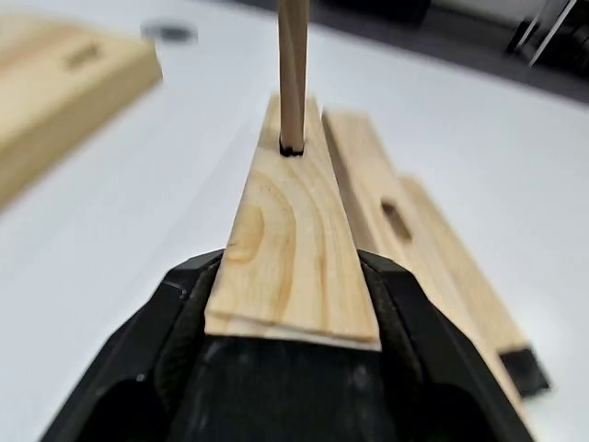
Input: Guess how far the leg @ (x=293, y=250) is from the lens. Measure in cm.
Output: 7.8 cm.
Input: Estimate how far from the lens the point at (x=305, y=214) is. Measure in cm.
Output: 9.0 cm.
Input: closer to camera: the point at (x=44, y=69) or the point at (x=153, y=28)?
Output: The point at (x=44, y=69).
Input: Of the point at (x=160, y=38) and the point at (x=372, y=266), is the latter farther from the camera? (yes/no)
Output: No.
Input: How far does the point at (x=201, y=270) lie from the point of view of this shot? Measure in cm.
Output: 7.2 cm.
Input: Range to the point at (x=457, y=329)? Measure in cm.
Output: 6.0 cm.
